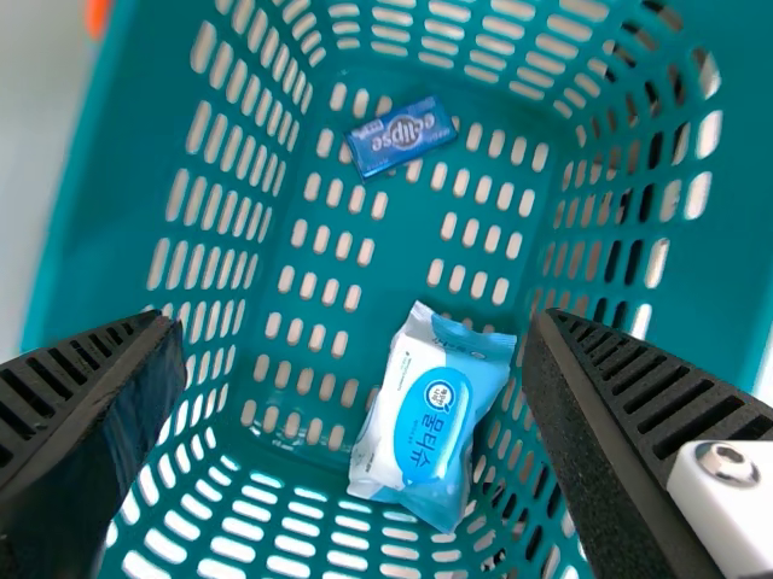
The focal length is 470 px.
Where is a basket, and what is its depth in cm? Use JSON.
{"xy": [588, 193], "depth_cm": 30.2}
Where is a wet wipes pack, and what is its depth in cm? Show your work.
Location: (447, 368)
Edge pixels: (400, 503), (465, 325)
Span in pixels = √((465 - 400)² + (503 - 325)²) = 189 px
Real span ≈ 13.3 cm
Depth = focal length · real span / span in pixels = 470 · 13.3 / 189 = 33.1 cm
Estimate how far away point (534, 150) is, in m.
0.352
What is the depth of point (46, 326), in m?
0.157
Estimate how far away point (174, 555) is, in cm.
24.9
